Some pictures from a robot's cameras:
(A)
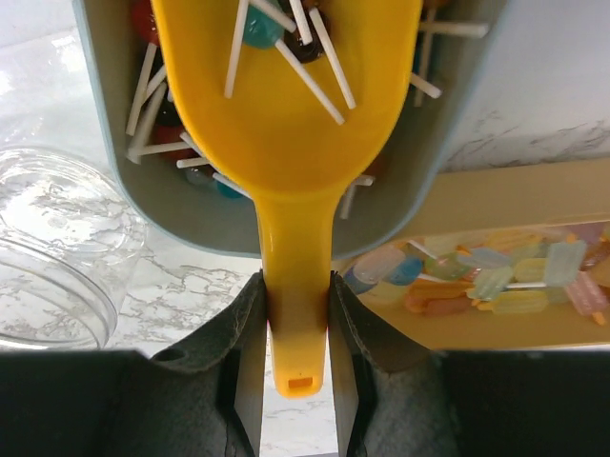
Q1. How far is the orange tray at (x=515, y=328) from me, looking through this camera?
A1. 20.8 centimeters

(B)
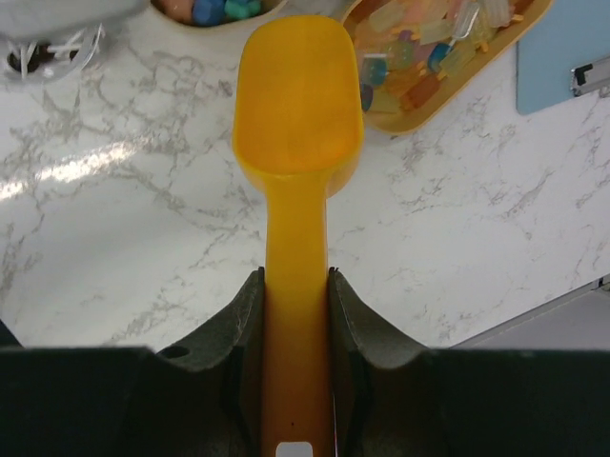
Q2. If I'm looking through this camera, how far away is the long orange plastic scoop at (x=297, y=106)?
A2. 17.0 centimeters

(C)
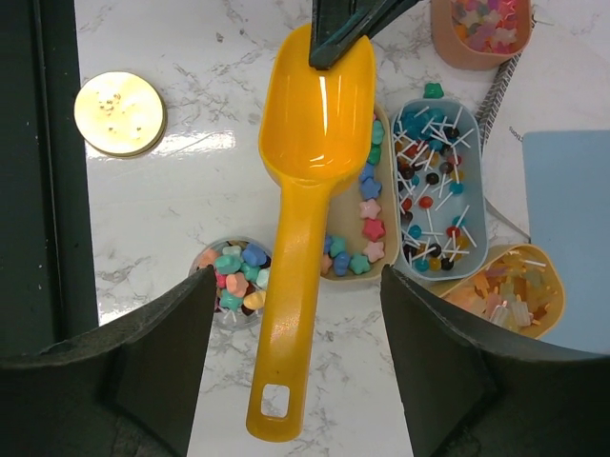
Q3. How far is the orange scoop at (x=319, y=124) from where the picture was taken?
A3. 22.6 centimeters

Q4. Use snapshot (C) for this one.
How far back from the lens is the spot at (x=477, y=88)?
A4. 44.8 centimeters

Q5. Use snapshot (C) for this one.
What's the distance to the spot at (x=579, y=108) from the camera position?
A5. 46.6 centimeters

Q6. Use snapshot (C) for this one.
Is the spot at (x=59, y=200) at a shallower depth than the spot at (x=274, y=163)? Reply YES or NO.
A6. NO

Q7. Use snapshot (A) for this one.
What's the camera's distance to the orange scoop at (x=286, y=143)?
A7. 10.2 centimeters

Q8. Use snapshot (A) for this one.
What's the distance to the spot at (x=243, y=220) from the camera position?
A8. 15.5 centimeters

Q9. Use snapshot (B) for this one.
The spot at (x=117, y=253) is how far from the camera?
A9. 29.9 centimeters

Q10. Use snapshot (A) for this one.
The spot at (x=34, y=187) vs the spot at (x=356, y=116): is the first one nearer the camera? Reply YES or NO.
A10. NO

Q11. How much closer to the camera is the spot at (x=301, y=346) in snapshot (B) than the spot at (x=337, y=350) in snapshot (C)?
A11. 28.3 centimeters

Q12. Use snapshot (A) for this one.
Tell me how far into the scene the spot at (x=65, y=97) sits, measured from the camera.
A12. 14.3 centimeters

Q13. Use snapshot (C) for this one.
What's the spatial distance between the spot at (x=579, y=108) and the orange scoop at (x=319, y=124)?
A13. 42.6 centimeters

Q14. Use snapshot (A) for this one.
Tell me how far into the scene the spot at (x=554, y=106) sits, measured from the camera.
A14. 15.1 centimeters

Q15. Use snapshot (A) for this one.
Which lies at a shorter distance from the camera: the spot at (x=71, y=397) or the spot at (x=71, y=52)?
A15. The spot at (x=71, y=397)

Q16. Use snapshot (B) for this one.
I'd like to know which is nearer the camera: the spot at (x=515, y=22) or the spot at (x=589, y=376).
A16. The spot at (x=589, y=376)

